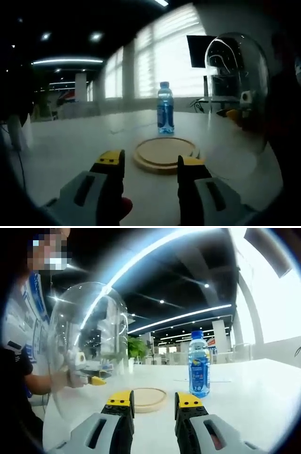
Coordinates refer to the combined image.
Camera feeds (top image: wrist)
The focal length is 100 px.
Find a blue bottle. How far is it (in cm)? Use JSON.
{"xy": [165, 110], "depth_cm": 40.0}
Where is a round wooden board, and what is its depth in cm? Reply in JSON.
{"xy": [164, 151], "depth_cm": 23.6}
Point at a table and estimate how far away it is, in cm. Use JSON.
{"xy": [70, 142], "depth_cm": 29.5}
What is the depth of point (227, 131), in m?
0.35
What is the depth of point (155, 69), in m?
1.88
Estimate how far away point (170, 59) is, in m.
1.62
